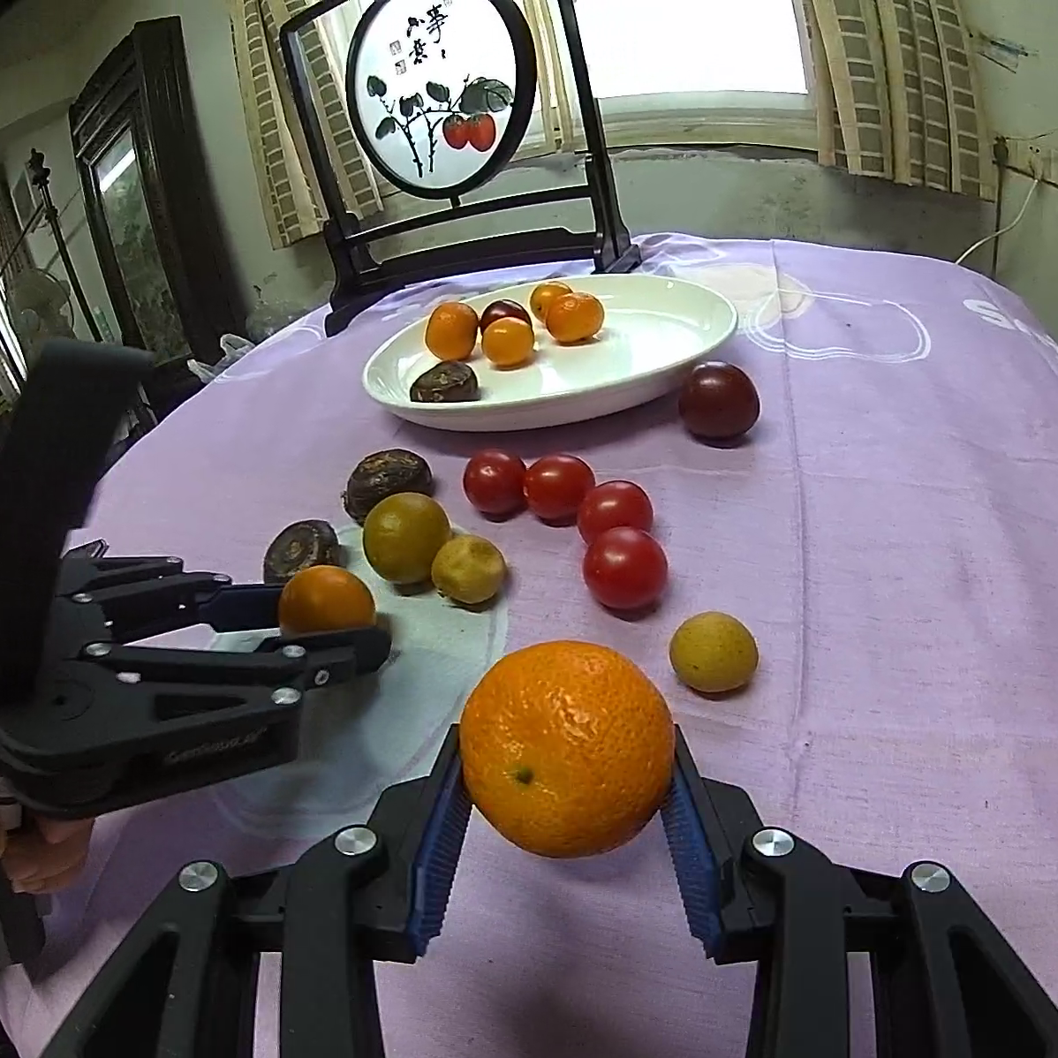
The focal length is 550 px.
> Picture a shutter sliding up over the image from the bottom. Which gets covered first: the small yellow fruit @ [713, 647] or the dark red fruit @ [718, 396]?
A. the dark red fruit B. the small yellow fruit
B
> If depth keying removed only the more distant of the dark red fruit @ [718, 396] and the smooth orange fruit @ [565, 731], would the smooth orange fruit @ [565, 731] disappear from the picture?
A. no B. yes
A
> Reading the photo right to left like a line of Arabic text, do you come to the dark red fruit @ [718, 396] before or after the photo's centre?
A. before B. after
A
